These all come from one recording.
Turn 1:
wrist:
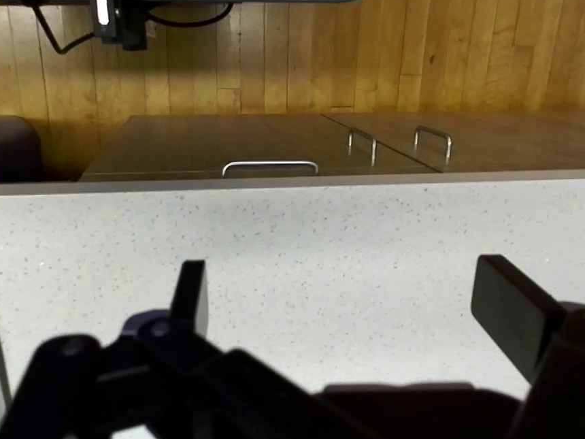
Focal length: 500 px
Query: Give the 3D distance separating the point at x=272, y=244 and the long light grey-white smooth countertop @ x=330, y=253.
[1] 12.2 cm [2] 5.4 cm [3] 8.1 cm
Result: [2]
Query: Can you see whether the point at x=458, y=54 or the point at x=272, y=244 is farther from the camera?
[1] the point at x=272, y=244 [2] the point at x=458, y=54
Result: [2]
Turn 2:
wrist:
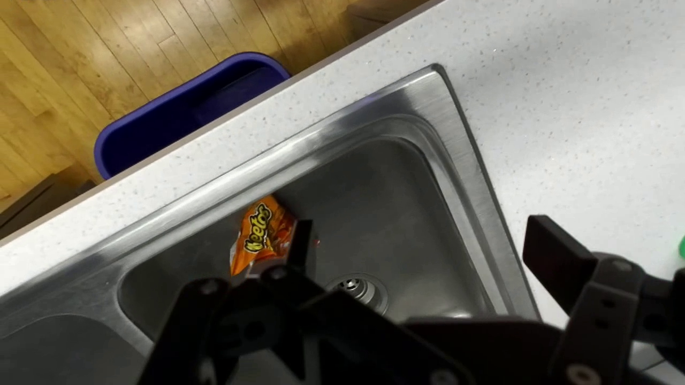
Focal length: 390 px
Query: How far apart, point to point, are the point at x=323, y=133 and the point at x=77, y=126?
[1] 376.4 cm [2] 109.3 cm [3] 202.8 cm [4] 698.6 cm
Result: [2]
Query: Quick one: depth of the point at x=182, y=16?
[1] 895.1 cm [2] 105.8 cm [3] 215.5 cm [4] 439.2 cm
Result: [2]
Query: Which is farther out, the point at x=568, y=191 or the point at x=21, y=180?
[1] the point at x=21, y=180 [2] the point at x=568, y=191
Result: [1]
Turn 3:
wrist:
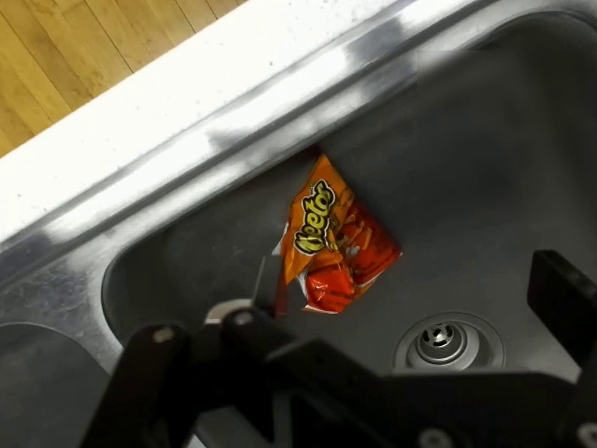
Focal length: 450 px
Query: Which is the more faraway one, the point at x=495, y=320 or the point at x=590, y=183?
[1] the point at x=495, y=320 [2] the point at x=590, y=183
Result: [1]
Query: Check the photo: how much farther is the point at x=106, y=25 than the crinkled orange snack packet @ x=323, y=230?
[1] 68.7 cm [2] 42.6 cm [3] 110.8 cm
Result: [1]
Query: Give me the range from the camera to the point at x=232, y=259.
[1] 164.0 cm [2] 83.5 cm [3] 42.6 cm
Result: [3]
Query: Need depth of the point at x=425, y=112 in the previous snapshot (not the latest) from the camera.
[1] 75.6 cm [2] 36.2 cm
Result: [2]
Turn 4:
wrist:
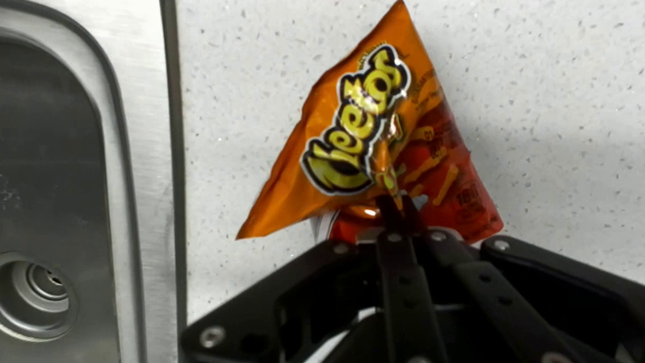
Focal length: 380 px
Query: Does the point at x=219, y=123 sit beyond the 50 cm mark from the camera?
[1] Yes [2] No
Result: [2]
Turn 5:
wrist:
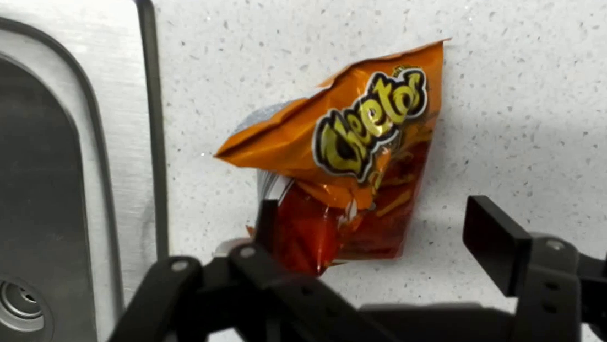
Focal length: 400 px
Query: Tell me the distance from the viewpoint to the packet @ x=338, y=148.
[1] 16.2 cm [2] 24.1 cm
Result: [1]
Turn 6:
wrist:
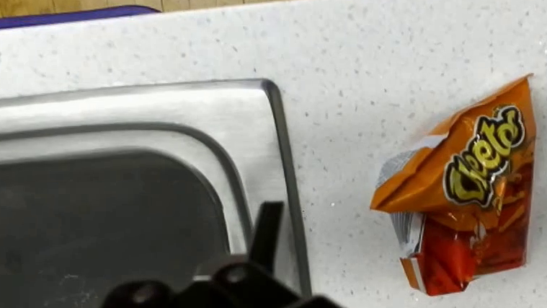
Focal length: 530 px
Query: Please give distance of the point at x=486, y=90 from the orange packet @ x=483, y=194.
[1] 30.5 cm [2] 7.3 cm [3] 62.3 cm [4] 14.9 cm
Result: [2]
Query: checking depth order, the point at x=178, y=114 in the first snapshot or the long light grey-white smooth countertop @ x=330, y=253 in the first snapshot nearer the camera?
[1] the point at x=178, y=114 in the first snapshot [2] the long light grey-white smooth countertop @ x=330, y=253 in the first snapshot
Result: [2]
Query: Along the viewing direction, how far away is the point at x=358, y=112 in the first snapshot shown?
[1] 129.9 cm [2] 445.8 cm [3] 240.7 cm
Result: [1]
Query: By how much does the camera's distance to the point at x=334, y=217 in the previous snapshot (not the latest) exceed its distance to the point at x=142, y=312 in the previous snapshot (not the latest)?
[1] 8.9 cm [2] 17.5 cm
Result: [1]
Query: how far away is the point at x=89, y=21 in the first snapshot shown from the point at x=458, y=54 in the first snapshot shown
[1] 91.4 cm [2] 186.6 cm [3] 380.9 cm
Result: [1]
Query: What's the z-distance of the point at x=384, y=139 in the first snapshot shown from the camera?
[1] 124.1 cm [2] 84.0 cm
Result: [2]
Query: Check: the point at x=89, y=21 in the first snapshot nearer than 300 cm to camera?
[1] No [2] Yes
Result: [2]
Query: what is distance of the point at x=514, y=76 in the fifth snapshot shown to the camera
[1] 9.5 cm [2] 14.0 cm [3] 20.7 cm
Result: [3]
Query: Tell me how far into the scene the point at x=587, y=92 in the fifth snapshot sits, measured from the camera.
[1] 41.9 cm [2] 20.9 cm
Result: [2]
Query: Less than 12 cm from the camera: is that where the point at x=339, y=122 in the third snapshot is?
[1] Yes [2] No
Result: [2]
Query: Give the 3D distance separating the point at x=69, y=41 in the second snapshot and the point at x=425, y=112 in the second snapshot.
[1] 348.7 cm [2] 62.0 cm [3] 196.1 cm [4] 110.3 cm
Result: [4]
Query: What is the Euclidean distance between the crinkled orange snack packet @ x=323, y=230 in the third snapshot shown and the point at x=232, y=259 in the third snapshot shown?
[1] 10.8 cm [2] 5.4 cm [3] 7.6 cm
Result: [1]
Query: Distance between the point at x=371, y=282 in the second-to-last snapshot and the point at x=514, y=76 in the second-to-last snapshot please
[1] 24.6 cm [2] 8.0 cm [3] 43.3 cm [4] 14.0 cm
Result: [4]
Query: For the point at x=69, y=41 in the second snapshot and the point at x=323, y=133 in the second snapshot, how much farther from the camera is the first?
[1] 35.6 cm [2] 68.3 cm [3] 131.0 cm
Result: [2]
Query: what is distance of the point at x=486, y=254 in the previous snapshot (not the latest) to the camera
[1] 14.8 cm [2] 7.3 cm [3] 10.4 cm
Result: [1]
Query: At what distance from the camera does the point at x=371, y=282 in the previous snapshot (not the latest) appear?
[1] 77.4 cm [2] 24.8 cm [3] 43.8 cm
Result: [2]
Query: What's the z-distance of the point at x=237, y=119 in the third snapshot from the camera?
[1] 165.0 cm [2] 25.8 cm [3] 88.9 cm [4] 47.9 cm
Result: [2]
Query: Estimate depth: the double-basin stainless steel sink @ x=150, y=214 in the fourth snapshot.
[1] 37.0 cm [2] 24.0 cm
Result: [2]
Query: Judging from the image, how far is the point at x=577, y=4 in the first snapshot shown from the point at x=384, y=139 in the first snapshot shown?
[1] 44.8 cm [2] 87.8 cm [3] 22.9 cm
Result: [2]
